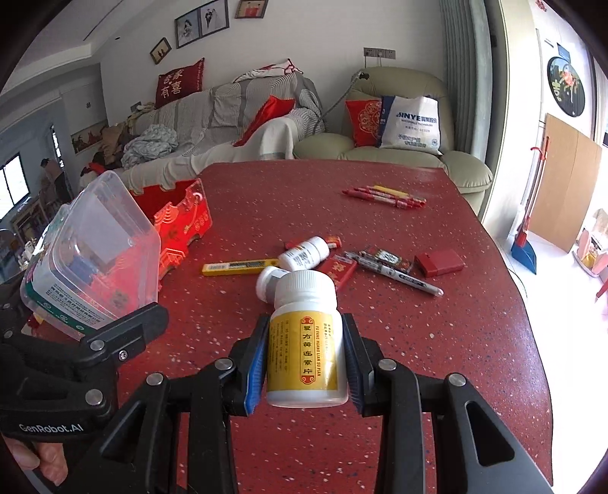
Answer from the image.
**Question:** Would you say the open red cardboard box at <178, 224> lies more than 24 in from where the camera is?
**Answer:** no

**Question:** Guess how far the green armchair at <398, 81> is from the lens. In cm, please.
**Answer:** 113.6 cm

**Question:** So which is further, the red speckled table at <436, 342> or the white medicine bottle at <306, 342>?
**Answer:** the red speckled table

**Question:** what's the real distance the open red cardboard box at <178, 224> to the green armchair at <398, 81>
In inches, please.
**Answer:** 63.9 in

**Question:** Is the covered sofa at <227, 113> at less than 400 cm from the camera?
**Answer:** yes

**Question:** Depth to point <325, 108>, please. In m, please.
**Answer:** 1.660 m

